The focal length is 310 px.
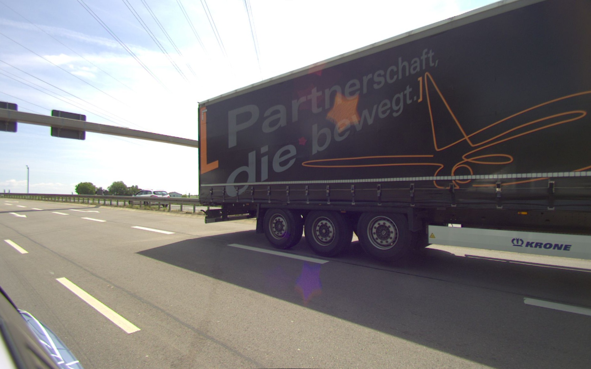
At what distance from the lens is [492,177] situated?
170 inches

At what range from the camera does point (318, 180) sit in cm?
629

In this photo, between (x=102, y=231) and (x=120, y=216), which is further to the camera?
(x=120, y=216)

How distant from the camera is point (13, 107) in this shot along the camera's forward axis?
2197 centimetres

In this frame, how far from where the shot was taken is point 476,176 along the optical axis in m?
4.47

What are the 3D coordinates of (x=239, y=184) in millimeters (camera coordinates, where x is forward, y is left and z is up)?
(7970, 1326, -22)

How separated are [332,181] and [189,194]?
29.9 metres

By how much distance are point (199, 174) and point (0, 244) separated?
18.6ft

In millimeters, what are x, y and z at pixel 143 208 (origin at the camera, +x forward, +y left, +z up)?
(21777, 10452, -1701)

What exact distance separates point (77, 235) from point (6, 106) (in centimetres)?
1907

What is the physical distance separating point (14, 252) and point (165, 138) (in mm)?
23189

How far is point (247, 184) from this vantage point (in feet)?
25.5

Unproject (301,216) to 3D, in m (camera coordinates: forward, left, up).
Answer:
(7.01, -0.24, -0.73)

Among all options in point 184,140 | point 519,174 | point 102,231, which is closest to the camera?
point 519,174

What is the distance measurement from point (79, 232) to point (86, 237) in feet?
4.40

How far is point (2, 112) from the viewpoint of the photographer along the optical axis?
67.3 ft

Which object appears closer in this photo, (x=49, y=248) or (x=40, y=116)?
(x=49, y=248)

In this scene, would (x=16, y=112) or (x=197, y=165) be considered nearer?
(x=197, y=165)

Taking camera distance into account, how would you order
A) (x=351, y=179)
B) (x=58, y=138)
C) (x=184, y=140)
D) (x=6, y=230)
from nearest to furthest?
(x=351, y=179), (x=6, y=230), (x=58, y=138), (x=184, y=140)

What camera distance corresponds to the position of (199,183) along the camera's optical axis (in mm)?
9077

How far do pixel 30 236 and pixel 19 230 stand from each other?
197 cm

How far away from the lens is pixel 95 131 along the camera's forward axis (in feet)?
81.1

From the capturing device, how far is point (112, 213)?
18665 millimetres
